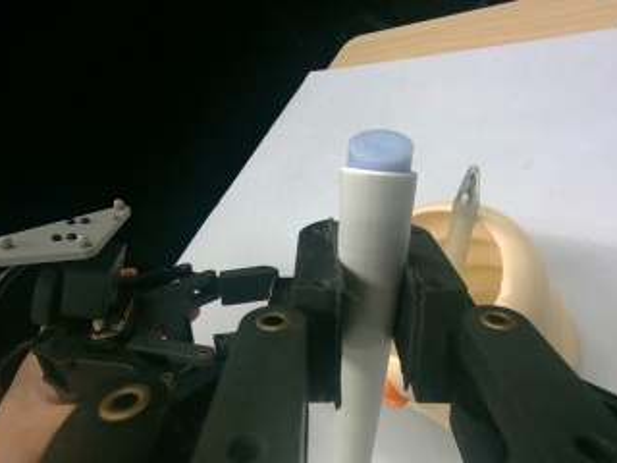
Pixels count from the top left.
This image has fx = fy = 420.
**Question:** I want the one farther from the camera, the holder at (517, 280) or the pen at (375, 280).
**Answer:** holder

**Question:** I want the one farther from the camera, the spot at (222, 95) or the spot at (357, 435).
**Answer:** spot at (222, 95)

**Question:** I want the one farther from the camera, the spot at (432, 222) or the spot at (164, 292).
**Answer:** spot at (164, 292)

